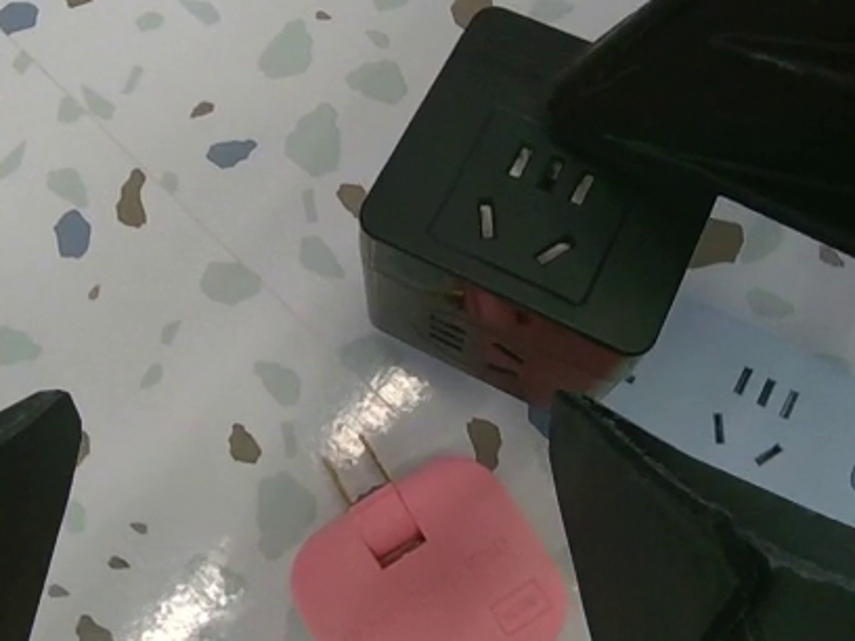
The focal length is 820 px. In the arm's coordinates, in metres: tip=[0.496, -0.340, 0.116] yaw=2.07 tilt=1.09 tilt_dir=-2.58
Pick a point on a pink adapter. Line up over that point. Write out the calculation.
Pink adapter: at (428, 591)
Going straight down, the gripper lands at: (358, 436)
Error right in the image ≈ 0.021 m
Error up in the image ≈ -0.041 m
Image right, in the arm's axes = (cos(yaw), sin(yaw)) = (cos(2.07), sin(2.07)) = (-0.479, 0.878)
Image up, in the arm's axes = (-sin(yaw), cos(yaw)) = (-0.878, -0.479)
Move = error right * image right + error up * image up = 0.021 * (-0.479, 0.878) + (-0.041) * (-0.878, -0.479) = (0.026, 0.038) m
Goal = tip + move = (0.496, -0.340) + (0.026, 0.038) = (0.522, -0.302) m
Length of the move = sqrt(0.026^2 + 0.038^2) = 0.046 m
Already lined up (within 0.02 m)? 0.046 >= 0.02, so no
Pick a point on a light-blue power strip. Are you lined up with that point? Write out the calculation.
Light-blue power strip: at (744, 403)
Going straight down, the gripper lands at: (358, 436)
Error right in the image ≈ 0.104 m
Error up in the image ≈ 0.007 m
Image right, in the arm's axes = (cos(yaw), sin(yaw)) = (cos(2.07), sin(2.07)) = (-0.479, 0.878)
Image up, in the arm's axes = (-sin(yaw), cos(yaw)) = (-0.878, -0.479)
Move = error right * image right + error up * image up = 0.104 * (-0.479, 0.878) + 0.007 * (-0.878, -0.479) = (-0.056, 0.088) m
Goal = tip + move = (0.496, -0.340) + (-0.056, 0.088) = (0.440, -0.252) m
Length of the move = sqrt((-0.056)^2 + 0.088^2) = 0.104 m
Lined up (within 0.02 m)? 0.104 >= 0.02, so no
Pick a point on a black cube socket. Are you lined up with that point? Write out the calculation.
Black cube socket: at (531, 262)
Going straight down, the gripper lands at: (358, 436)
Error right in the image ≈ 0.041 m
Error up in the image ≈ 0.028 m
Image right, in the arm's axes = (cos(yaw), sin(yaw)) = (cos(2.07), sin(2.07)) = (-0.479, 0.878)
Image up, in the arm's axes = (-sin(yaw), cos(yaw)) = (-0.878, -0.479)
Move = error right * image right + error up * image up = 0.041 * (-0.479, 0.878) + 0.028 * (-0.878, -0.479) = (-0.044, 0.023) m
Goal = tip + move = (0.496, -0.340) + (-0.044, 0.023) = (0.452, -0.317) m
Length of the move = sqrt((-0.044)^2 + 0.023^2) = 0.050 m
Lined up (within 0.02 m)? 0.050 >= 0.02, so no
